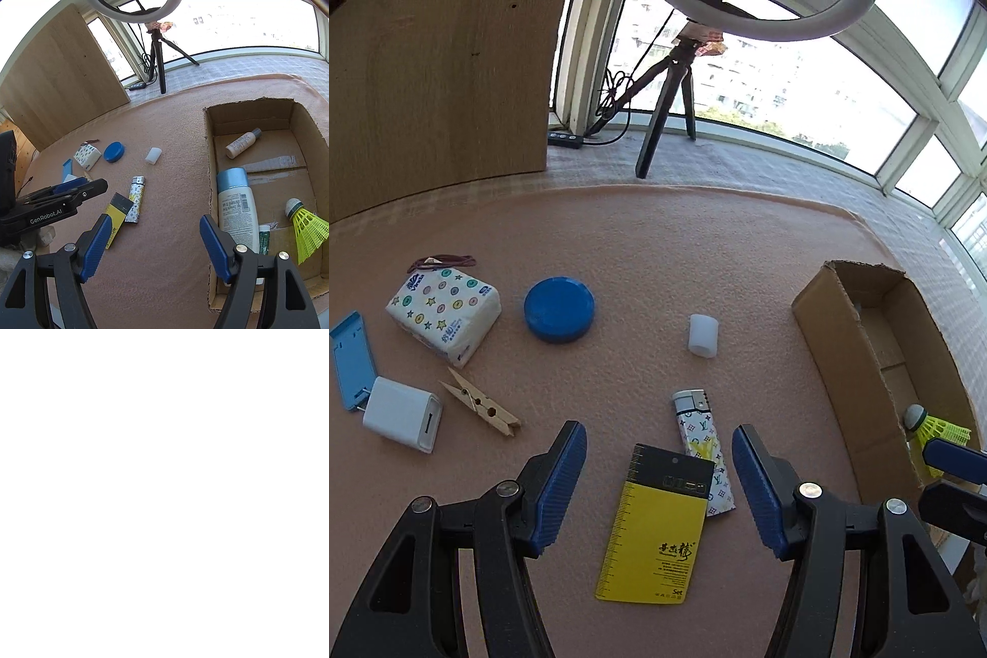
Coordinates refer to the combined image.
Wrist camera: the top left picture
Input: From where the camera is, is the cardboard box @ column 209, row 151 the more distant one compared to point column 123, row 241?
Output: nope
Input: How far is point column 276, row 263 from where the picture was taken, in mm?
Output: It's roughly 55 mm from the lens.
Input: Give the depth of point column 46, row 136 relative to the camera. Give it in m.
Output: 0.535 m.
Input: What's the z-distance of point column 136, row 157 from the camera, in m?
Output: 0.306 m from the camera.
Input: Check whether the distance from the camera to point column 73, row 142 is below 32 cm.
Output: nope
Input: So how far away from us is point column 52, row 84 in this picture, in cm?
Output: 38.1 cm, roughly.
